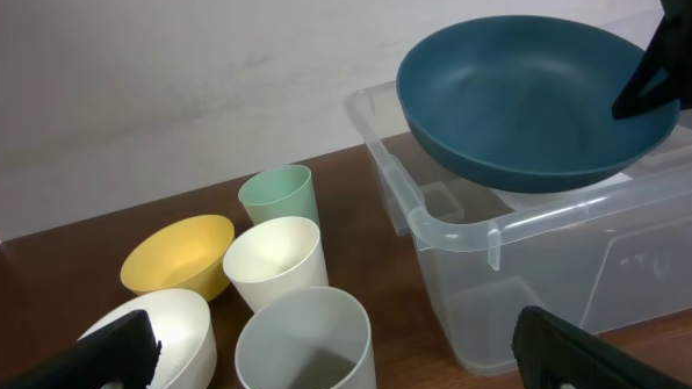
Determine whether the spot at pixel (251, 279) is positioned at a distance of less than 700 mm from the camera. True or false?
true

the spot at pixel (127, 209) further than 1500 mm from cam
True or false?
false

depth of the spot at pixel (545, 19)
341 mm

What depth does the camera see the spot at pixel (236, 34) at?
527 mm

Out of the spot at pixel (530, 36) and the spot at pixel (439, 185), which one is the farther away?
the spot at pixel (439, 185)

the depth at the spot at pixel (390, 278)?
350 mm

